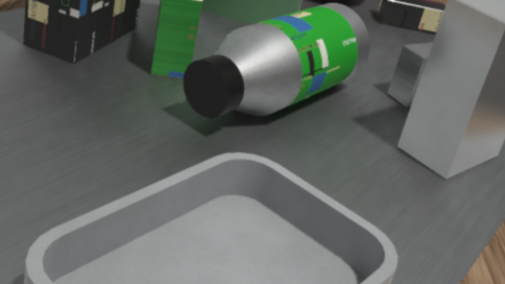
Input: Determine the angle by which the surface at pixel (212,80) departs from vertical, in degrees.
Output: 0
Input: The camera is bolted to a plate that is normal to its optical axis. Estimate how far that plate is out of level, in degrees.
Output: 59
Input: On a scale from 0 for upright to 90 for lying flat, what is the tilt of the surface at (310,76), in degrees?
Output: 8
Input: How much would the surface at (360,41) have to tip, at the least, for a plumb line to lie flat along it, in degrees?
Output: 29
